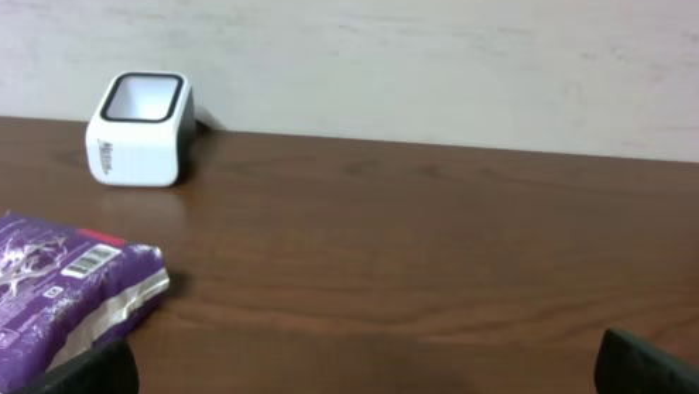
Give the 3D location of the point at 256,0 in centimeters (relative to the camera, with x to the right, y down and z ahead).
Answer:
(-10.7, -22.5, 53.2)

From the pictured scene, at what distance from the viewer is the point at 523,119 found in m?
0.586

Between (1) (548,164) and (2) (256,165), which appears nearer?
(2) (256,165)

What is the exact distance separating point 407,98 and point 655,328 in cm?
36.6

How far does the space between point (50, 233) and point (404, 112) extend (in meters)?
0.414

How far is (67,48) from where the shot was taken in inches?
22.31

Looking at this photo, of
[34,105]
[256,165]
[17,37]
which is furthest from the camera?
[34,105]

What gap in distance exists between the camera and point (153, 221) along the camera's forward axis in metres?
0.423

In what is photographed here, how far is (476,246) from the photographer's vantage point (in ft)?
1.349

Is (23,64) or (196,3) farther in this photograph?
(23,64)

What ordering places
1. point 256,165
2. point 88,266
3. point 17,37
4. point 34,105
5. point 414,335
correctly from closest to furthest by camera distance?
1. point 88,266
2. point 414,335
3. point 256,165
4. point 17,37
5. point 34,105

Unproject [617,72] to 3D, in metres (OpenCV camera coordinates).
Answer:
(0.327, -0.151, 0.553)

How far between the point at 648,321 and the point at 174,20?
0.567 metres

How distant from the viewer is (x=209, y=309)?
328 mm

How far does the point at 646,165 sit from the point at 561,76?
6.66 inches

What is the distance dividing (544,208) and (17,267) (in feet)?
1.487

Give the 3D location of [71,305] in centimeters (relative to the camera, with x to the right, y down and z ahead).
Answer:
(-15.4, 6.0, 25.2)

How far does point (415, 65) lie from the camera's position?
559 millimetres

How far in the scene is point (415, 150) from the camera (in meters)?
0.588

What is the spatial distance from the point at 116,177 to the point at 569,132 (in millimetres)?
540

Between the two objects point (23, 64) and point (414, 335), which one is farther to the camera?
point (23, 64)

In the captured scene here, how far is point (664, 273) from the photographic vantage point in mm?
392

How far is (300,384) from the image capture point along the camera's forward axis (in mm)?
277
